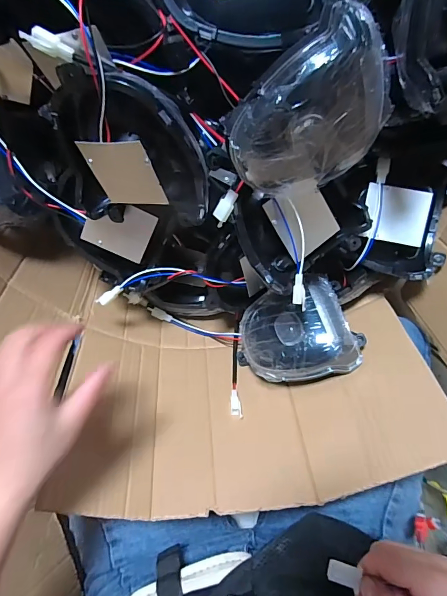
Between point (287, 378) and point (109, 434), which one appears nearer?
point (109, 434)

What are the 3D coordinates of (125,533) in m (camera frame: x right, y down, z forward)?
(-0.106, 0.255, 0.422)

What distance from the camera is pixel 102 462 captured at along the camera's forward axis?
1.257ft

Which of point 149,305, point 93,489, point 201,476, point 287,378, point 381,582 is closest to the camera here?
point 381,582

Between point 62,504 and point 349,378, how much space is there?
32.3 centimetres

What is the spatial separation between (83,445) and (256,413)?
193 mm

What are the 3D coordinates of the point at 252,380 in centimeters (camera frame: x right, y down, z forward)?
(3.8, 10.6, 49.3)

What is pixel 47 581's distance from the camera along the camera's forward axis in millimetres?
454

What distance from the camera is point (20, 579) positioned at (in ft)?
1.423

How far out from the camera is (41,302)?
468 millimetres

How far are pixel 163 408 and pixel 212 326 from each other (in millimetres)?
152

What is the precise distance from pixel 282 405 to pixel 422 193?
29.2cm

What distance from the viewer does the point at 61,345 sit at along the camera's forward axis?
0.290 meters

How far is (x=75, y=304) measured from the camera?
0.508 m

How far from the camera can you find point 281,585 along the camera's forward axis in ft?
1.105

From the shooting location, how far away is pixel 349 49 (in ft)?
0.836

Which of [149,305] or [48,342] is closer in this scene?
[48,342]

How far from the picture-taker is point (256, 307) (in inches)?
19.81

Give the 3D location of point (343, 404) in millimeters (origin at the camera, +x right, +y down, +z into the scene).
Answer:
(139, 123, 440)

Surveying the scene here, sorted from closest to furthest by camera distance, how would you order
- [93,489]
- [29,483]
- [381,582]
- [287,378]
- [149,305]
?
[381,582], [29,483], [93,489], [287,378], [149,305]

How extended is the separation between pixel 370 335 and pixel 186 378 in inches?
9.33

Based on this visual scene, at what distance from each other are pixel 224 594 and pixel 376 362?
279 millimetres

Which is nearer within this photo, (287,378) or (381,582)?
(381,582)
